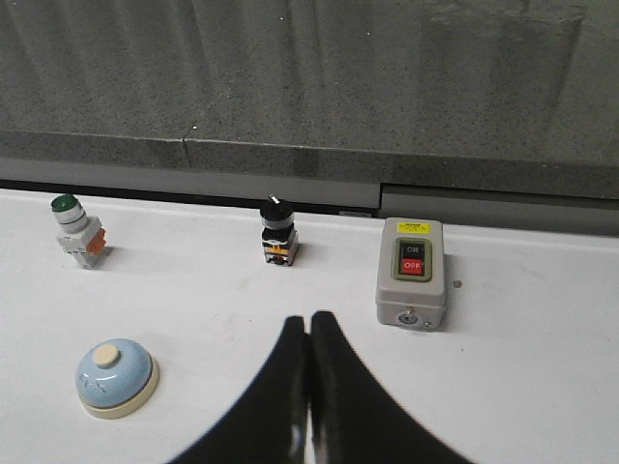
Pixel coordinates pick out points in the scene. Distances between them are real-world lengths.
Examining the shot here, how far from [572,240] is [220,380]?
0.390 m

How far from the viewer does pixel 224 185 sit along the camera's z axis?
57.7 cm

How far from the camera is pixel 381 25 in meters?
0.802

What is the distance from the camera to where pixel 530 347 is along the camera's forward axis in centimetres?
41.1

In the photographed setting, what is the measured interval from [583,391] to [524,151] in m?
0.228

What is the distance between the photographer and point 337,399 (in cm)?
7.6

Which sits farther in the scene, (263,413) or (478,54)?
(478,54)

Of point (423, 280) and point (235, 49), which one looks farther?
point (235, 49)

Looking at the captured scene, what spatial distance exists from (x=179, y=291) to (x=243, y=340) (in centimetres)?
9.6

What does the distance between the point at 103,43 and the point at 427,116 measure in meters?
0.557

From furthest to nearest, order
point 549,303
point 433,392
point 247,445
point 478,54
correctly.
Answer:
point 478,54 → point 549,303 → point 433,392 → point 247,445

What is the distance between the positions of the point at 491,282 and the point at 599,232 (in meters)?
0.148

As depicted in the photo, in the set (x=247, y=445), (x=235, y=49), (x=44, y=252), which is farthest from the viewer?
(x=235, y=49)

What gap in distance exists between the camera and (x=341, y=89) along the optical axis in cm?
61.7

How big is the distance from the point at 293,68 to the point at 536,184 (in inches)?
14.41

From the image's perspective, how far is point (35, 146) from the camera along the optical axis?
59.2 cm

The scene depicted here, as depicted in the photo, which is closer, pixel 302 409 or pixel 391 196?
pixel 302 409

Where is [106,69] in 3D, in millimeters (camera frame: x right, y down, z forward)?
(-294, -224, 708)

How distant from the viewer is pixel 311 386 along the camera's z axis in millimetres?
89

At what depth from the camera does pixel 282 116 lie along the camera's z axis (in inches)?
22.37

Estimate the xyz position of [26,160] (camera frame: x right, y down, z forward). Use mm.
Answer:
(-361, -77, 620)

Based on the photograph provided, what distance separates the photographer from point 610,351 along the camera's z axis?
1.325ft

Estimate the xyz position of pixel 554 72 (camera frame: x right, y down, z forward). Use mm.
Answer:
(320, -190, 619)
